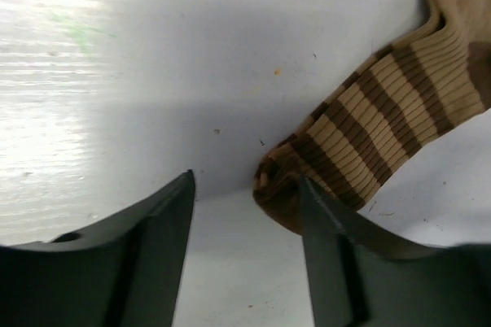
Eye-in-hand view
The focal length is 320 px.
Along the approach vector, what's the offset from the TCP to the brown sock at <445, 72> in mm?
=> 69
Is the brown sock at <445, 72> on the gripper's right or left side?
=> right
